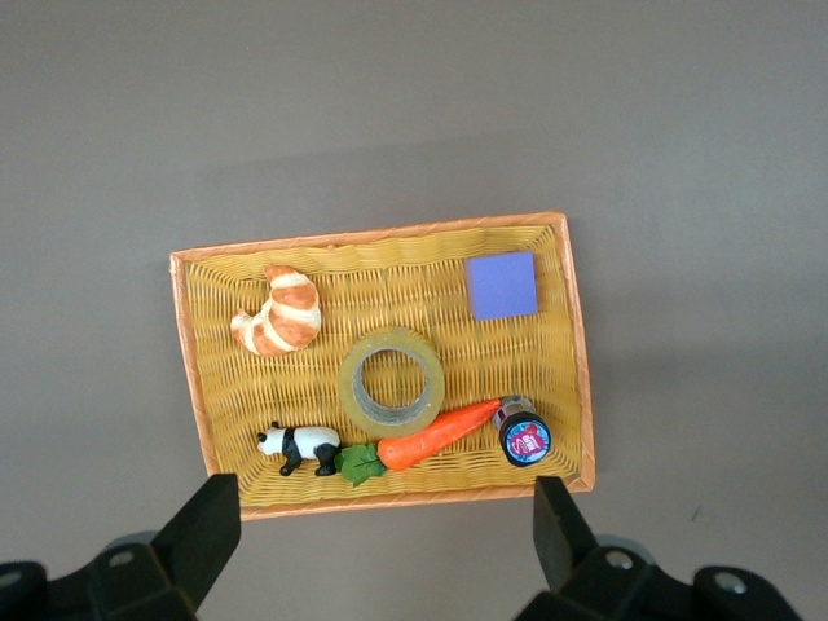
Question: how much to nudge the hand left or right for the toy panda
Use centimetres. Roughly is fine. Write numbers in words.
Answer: Left: twelve centimetres

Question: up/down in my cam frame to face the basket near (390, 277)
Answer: Up

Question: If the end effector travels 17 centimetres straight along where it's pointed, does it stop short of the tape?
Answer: Yes

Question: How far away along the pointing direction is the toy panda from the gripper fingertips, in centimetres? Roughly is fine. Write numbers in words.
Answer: Thirty-seven centimetres

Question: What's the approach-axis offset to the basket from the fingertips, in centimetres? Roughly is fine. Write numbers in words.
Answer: Forty centimetres

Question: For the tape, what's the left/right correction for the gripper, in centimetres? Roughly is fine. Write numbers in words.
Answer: Left: three centimetres

